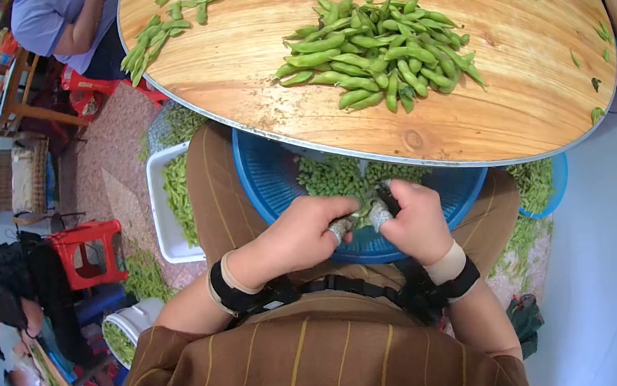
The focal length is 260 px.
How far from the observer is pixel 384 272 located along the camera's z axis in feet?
1.160

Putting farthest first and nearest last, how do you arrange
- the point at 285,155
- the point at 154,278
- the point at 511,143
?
the point at 154,278, the point at 285,155, the point at 511,143

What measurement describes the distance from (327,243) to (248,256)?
3.20 inches

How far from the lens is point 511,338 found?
0.216 m

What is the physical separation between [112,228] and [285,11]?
4.570 ft

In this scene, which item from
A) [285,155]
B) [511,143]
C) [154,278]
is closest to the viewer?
[511,143]

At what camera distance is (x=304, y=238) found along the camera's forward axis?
0.805ft

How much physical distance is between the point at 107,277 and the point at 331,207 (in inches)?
59.83

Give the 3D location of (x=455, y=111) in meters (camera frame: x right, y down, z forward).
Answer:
(0.148, -0.084, 0.220)

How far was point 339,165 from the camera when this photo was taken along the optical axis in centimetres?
49.3

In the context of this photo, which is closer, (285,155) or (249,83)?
(249,83)

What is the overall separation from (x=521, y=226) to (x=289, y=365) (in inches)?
47.75

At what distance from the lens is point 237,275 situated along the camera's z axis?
0.795 feet

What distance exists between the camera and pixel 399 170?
0.475m

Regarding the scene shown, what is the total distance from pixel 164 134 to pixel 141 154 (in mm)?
186

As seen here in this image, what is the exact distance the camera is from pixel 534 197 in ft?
2.304

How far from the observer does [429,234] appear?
0.821ft

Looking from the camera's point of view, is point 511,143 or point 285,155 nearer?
point 511,143

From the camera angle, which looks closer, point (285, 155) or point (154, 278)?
point (285, 155)

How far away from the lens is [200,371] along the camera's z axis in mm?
147

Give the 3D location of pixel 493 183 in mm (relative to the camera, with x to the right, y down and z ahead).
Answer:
(308, -17, 345)

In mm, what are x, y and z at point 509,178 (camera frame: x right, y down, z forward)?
(337, -26, 333)

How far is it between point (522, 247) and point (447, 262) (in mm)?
1061
